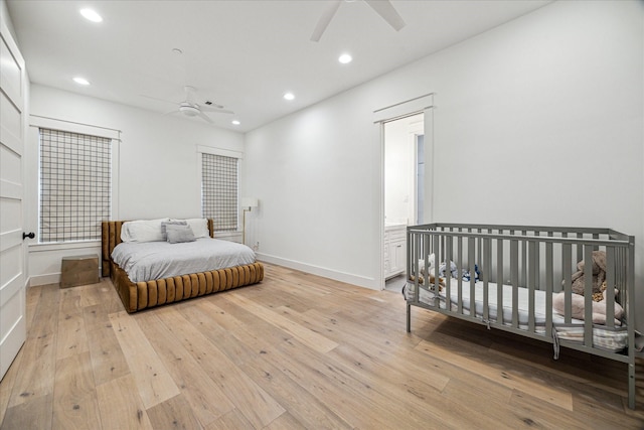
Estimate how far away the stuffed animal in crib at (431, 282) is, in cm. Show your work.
Edges: (408, 277), (445, 285)
True size ≈ 34.6 cm
Size in the image = √((445 - 408)² + (285 - 277)²) = 38 px
Focal length ≈ 260 px
Distance = focal length · true size / size in the image = 260 · 34.6 / 38 = 236.7 cm
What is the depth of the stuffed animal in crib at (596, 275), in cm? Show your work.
Edges: (594, 250), (594, 295)
True size ≈ 35.1 cm
Size in the image = 295 - 250 = 45 px
Distance = focal length · true size / size in the image = 260 · 35.1 / 45 = 202.8 cm
